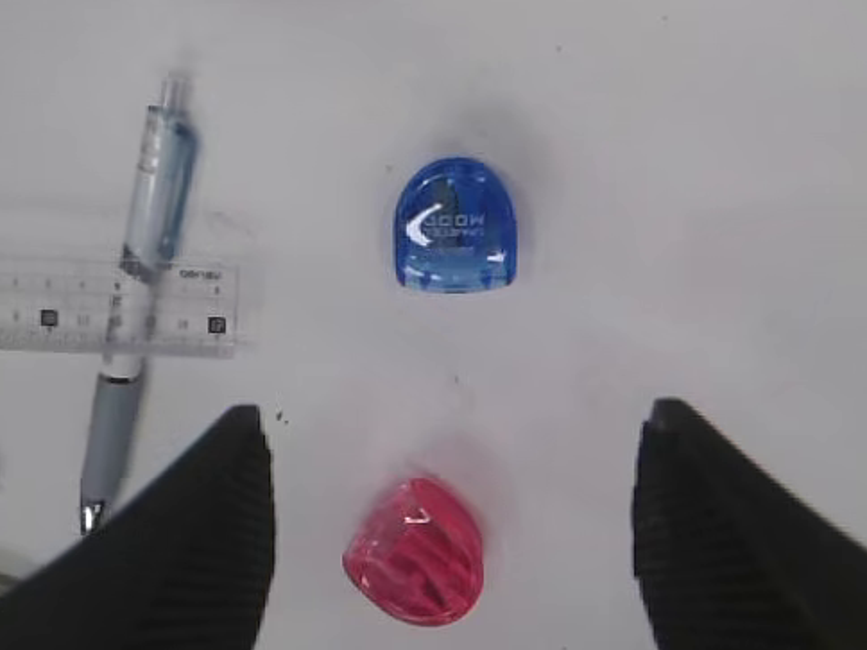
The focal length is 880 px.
[request] In the eye-in-hand camera, how far vertically is the red sharpener at (x=418, y=548) from the gripper's approach line? No need to be exact. Don't use digits.
[reply] down: twelve centimetres
[request] Current distance from fingertips to the blue sharpener at (x=455, y=226)? No need to be exact. Don't use digits.
[reply] fourteen centimetres
[request] remaining TCP advance to the red sharpener at (x=418, y=548)? No need to be exact. Don't use digits.
[reply] eleven centimetres
